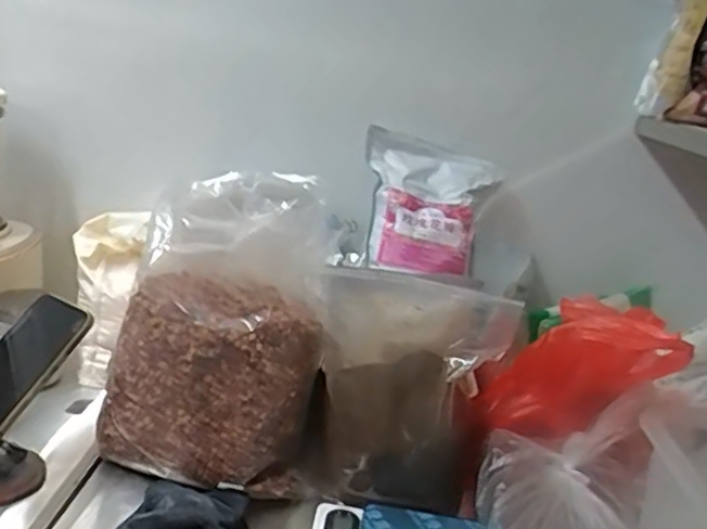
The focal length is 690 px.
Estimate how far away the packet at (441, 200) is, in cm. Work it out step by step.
Edge pixels: (421, 139), (421, 273)
Actual size ≈ 17.0 cm
Size in pixels = 273 − 139 = 134 px
Depth = focal length × actual size ÷ size in pixels = 690 × 17.0 ÷ 134 = 87.5 cm
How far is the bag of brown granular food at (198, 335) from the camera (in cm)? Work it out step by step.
Edge pixels: (242, 173), (194, 486)
Actual size ≈ 33.8 cm
Size in pixels = √((242 − 194)² + (486 − 173)²) = 317 px
Depth = focal length × actual size ÷ size in pixels = 690 × 33.8 ÷ 317 = 73.6 cm
